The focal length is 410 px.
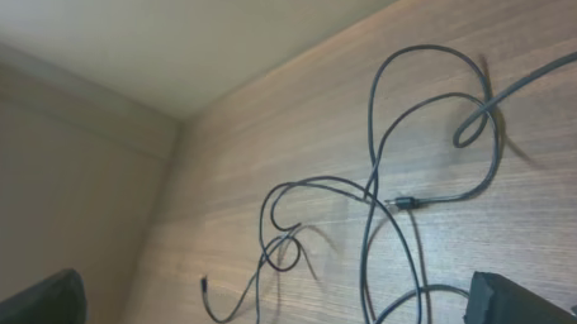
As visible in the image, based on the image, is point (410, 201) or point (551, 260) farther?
point (410, 201)

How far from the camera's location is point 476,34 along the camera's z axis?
385mm

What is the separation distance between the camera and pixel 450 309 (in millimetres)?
318

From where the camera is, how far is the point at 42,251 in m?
0.862

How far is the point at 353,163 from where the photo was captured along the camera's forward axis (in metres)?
0.467

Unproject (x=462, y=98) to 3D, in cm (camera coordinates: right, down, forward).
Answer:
(15.9, -5.9, 37.4)

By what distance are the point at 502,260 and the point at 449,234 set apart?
0.155ft

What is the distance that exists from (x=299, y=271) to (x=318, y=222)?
2.37 inches

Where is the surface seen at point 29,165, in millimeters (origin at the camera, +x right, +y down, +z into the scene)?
(-555, 7, 870)

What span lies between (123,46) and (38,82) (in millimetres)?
282

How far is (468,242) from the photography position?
0.324 metres

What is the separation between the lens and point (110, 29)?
2.355ft

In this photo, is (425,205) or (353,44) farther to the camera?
(353,44)

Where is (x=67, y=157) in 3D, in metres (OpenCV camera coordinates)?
(-0.494, -0.010, 0.910)

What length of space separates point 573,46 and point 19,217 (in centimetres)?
96.7

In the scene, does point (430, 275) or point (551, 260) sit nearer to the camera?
point (551, 260)

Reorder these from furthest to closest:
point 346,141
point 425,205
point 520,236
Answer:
point 346,141 > point 425,205 > point 520,236

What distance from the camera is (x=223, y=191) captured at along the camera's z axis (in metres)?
0.712

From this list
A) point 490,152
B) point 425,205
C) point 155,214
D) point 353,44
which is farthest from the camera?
point 155,214

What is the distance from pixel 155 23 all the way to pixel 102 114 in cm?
37.8

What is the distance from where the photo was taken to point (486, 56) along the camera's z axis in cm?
36.7

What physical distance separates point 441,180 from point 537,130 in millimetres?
85

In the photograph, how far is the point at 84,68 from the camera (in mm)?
890
